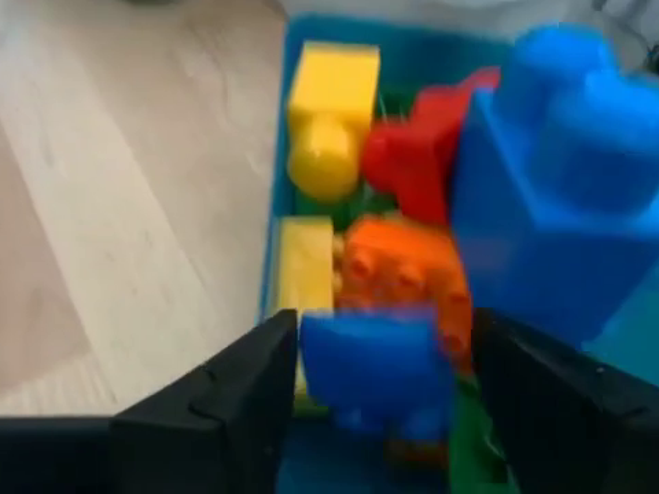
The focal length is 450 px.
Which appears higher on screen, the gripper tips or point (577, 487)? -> the gripper tips
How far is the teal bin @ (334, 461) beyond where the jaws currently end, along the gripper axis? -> 1.9 cm
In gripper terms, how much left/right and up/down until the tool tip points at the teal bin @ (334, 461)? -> left by 1.3 cm / down by 6.4 cm
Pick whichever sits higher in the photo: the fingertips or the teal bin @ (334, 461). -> the fingertips
